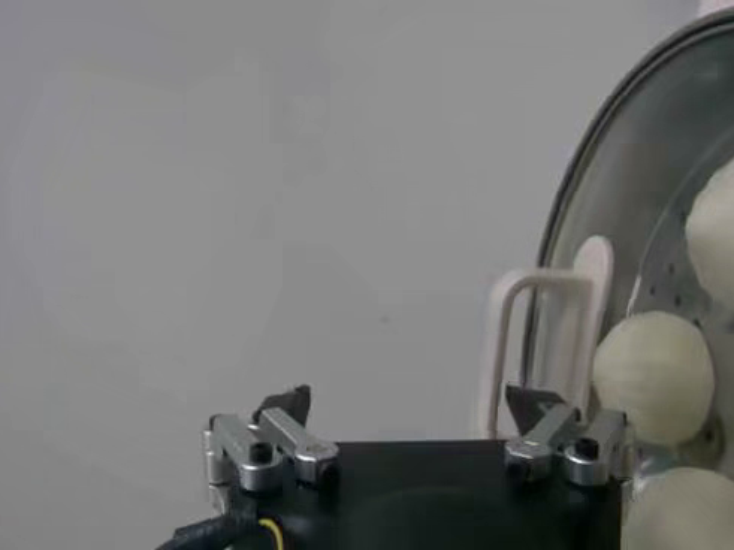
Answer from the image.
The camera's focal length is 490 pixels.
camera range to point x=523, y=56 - 0.549 m
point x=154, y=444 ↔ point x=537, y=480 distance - 0.554 m
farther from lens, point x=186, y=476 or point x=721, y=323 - Point x=186, y=476
